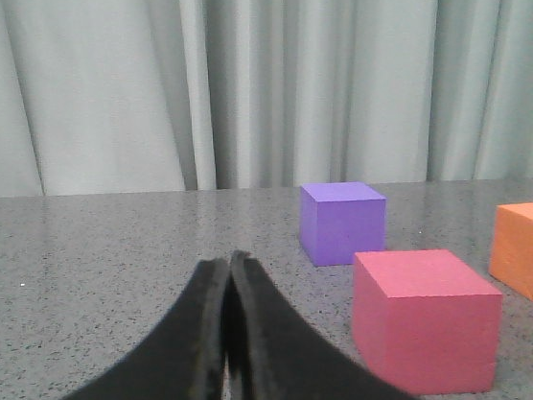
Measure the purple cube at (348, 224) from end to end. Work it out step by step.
Actual size ≈ 7.8 cm
Opposite edges: (300, 224), (385, 224)
Size in the image = 385 - 300 = 85 px
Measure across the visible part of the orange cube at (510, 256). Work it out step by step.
Actual size ≈ 6.5 cm
Opposite edges: (510, 204), (510, 287)
Size in the image = 287 - 204 = 83 px
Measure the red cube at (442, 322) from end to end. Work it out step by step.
Actual size ≈ 8.4 cm
Opposite edges: (352, 322), (500, 322)
Size in the image = 500 - 352 = 148 px
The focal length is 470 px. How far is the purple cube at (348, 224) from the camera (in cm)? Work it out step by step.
Distance from the camera = focal length × actual size / size in the image = 470 × 7.8 / 85 = 43.1 cm
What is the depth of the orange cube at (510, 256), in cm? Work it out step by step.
Distance from the camera = focal length × actual size / size in the image = 470 × 6.5 / 83 = 36.8 cm
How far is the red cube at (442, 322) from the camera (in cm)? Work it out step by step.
Distance from the camera = focal length × actual size / size in the image = 470 × 8.4 / 148 = 26.7 cm
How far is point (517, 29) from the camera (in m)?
0.630
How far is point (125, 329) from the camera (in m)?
0.325
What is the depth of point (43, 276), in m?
0.410
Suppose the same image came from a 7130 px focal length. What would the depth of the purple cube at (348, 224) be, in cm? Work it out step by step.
Distance from the camera = focal length × actual size / size in the image = 7130 × 7.8 / 85 = 654.3 cm
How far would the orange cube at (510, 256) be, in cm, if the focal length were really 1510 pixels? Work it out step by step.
Distance from the camera = focal length × actual size / size in the image = 1510 × 6.5 / 83 = 118.3 cm
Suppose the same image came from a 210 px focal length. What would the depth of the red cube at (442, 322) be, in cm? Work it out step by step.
Distance from the camera = focal length × actual size / size in the image = 210 × 8.4 / 148 = 11.9 cm
